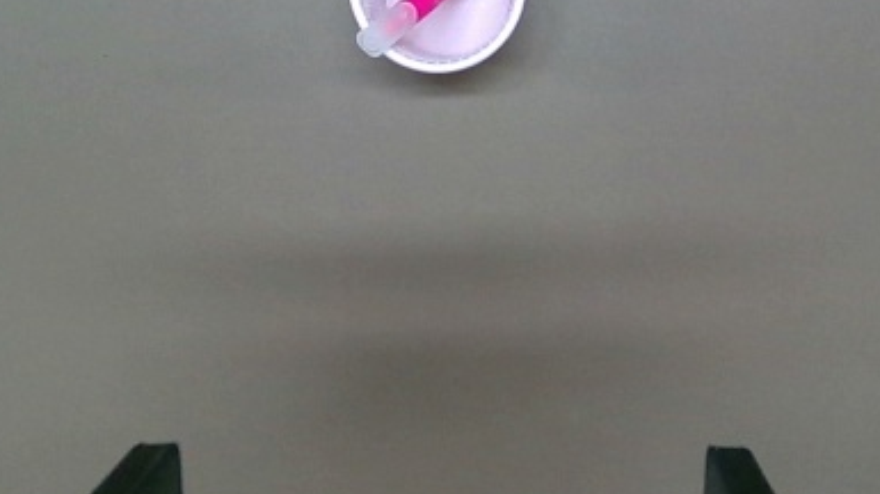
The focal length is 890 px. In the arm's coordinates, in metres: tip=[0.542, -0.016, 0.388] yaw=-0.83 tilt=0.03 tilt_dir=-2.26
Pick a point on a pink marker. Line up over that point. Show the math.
Pink marker: pixel (382, 35)
Going straight down, the gripper lands at: (484, 154)
Offset right in the image ≈ -0.047 m
Offset up in the image ≈ 0.076 m
Image right, in the arm's axes = (cos(yaw), sin(yaw)) = (cos(-0.83), sin(-0.83)) = (0.675, -0.738)
Image up, in the arm's axes = (-sin(yaw), cos(yaw)) = (0.738, 0.675)
Move = offset right × image right + offset up × image up = -0.047 × (0.675, -0.738) + 0.076 × (0.738, 0.675) = (0.024, 0.086) m
Goal = tip + move = (0.542, -0.016) + (0.024, 0.086) = (0.566, 0.070) m
Distance to move = √(0.024² + 0.086²) = 0.089 m
Lined up to begin with (within 0.02 m)? 0.089 ≥ 0.02, so no
